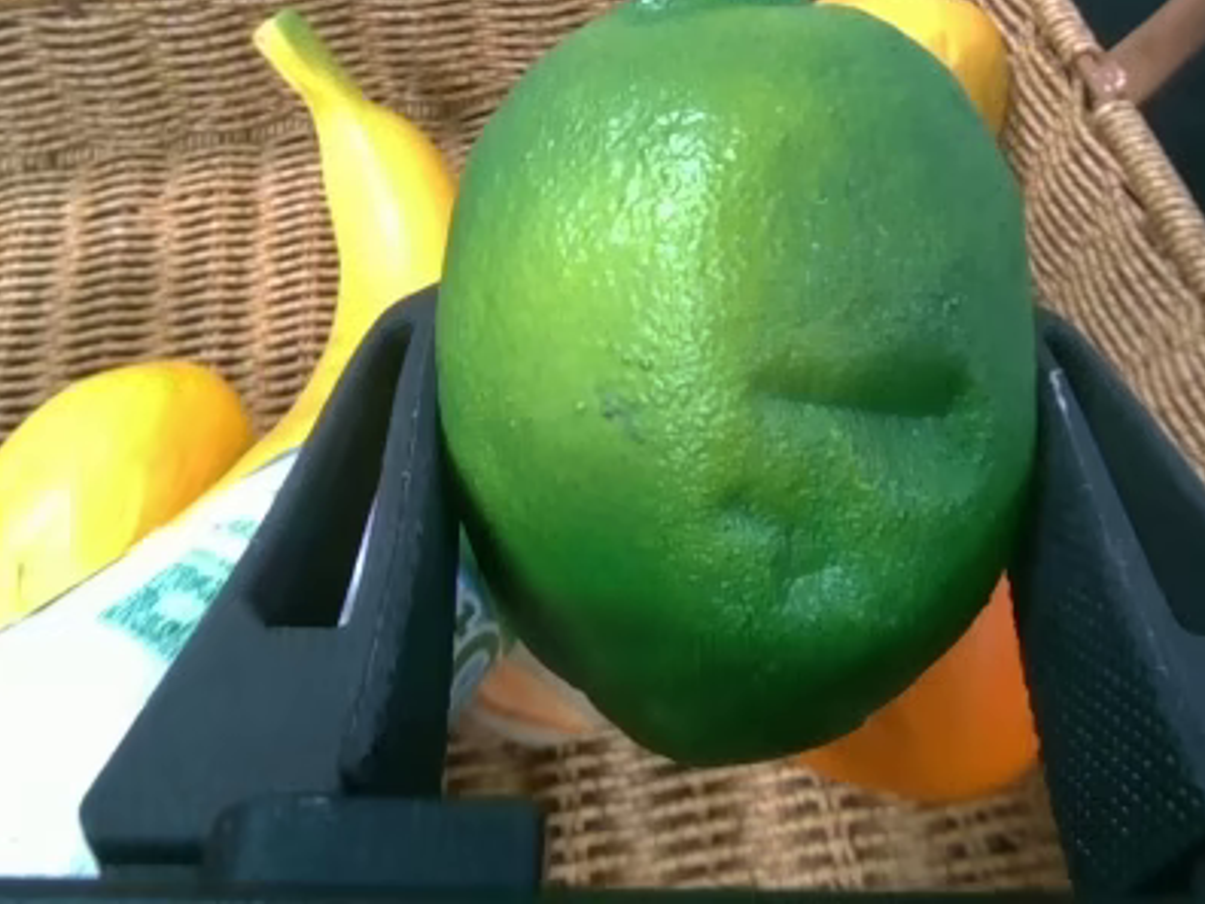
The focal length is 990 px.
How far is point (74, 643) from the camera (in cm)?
11.8
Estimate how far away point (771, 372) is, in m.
0.087
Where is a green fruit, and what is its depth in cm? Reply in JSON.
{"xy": [737, 290], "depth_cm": 8.7}
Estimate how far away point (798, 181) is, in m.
0.089
